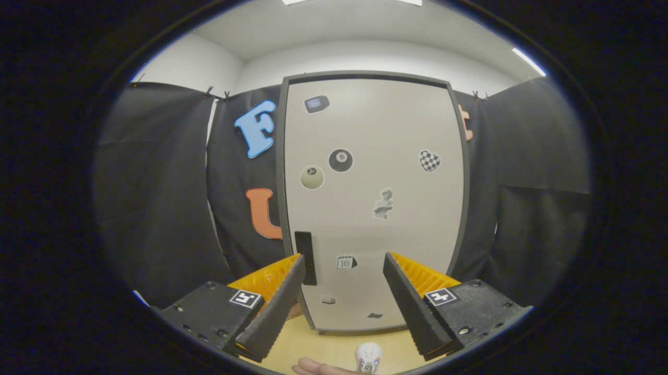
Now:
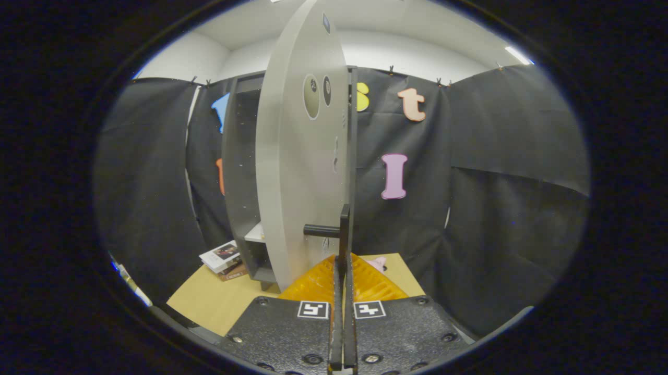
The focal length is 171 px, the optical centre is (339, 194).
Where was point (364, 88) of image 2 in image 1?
hidden
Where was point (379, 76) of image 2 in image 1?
hidden
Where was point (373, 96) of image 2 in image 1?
hidden
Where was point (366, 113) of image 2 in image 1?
hidden
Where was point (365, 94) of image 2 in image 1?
hidden
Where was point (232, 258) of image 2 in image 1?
hidden
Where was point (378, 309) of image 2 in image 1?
on the gripper
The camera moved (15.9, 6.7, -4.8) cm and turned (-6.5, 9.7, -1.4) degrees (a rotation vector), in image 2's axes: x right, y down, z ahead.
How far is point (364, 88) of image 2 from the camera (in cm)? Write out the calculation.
Match in image 1: hidden, so can't triangulate
Estimated depth ~ 84.1 cm
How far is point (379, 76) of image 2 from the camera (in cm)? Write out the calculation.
Match in image 1: hidden, so can't triangulate
Estimated depth ~ 82.5 cm
